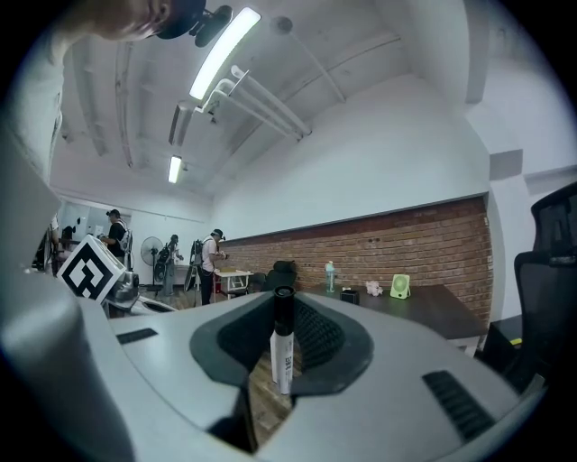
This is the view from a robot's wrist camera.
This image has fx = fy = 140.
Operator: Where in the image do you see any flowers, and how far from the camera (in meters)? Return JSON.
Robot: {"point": null, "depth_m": null}
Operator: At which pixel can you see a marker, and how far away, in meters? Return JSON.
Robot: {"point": [284, 351], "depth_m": 0.1}
